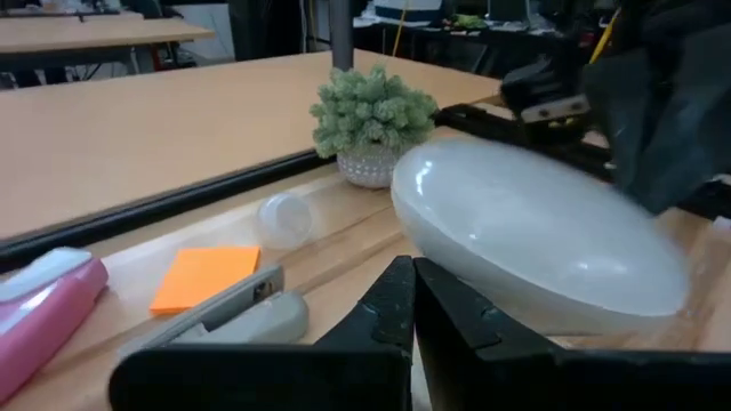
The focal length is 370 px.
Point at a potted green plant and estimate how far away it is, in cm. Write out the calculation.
Location: (374, 113)
Edge pixels: (337, 161), (399, 78)
Size in pixels = sqrt((399 - 337)**2 + (161 - 78)**2) = 104 px
Physical size ~ 12.2 cm
Distance from the camera = focal length * physical size / size in pixels = 370 * 12.2 / 104 = 43.4 cm
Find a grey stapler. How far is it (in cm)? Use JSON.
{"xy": [252, 313], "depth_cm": 26.4}
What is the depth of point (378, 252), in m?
0.37
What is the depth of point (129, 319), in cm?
29.1
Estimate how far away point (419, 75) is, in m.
1.05
